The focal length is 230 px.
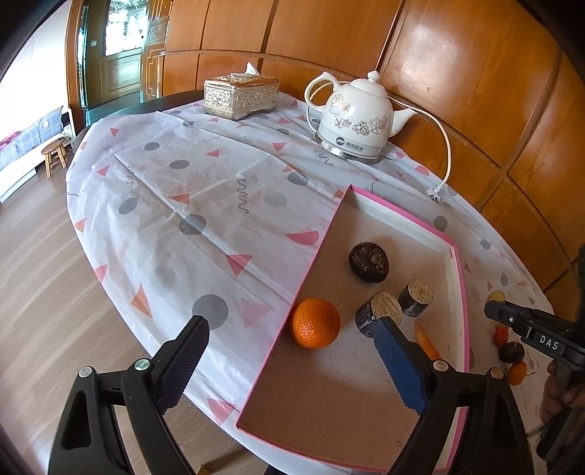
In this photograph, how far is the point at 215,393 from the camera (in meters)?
0.139

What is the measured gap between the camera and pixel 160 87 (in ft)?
2.804

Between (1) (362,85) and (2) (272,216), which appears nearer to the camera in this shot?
(2) (272,216)

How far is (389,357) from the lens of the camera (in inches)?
3.33

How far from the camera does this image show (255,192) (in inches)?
10.92

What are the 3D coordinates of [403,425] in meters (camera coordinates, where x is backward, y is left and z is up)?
(-0.131, -0.096, -0.147)

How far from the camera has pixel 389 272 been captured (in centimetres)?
23.7

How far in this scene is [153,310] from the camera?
0.556ft

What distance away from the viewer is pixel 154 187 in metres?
0.245

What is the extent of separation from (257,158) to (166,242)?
20.0 centimetres

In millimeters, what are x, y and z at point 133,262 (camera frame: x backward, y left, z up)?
(-184, 157, -9)

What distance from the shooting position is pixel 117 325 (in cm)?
16.3

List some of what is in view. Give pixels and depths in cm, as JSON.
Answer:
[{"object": "silver tissue box", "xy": [241, 96], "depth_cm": 39.9}, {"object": "dark round fruit", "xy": [369, 257], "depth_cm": 21.1}, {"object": "white kettle", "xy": [353, 121], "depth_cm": 35.0}, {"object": "pink tray", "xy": [405, 216], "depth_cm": 28.0}]

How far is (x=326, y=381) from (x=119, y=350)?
7.43 inches

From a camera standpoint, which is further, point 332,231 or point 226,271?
point 332,231

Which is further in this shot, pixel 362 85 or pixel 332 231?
pixel 362 85

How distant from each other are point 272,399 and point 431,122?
580 millimetres

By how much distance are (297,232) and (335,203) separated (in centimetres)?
8.7
